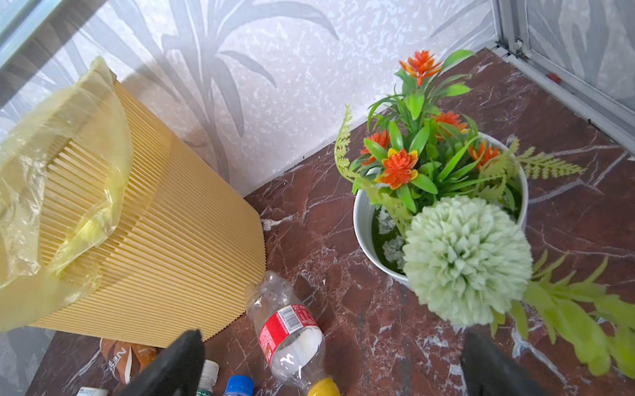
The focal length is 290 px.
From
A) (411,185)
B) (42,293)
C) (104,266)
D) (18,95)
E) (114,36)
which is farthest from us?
(18,95)

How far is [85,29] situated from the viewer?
404 millimetres

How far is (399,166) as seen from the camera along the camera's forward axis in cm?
19.0

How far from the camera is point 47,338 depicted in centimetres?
79.9

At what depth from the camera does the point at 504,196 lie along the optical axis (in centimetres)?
17.5

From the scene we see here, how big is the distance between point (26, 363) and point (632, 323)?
109.7 centimetres

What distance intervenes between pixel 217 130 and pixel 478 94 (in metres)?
0.43

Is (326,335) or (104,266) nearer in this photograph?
(104,266)

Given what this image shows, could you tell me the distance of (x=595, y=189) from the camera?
25.8 cm

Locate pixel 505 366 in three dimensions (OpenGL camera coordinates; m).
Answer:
(0.049, -0.041, -0.075)

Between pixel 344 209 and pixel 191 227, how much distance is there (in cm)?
20.3

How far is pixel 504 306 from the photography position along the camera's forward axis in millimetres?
142

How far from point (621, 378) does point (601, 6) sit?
33.5 cm

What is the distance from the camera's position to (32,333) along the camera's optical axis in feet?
2.55

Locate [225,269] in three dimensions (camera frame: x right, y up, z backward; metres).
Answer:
(-0.119, -0.087, -0.387)

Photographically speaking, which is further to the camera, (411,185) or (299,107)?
(299,107)

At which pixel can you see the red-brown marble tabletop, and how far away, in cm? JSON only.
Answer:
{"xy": [372, 276], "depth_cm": 34.5}

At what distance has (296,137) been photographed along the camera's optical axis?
0.56m
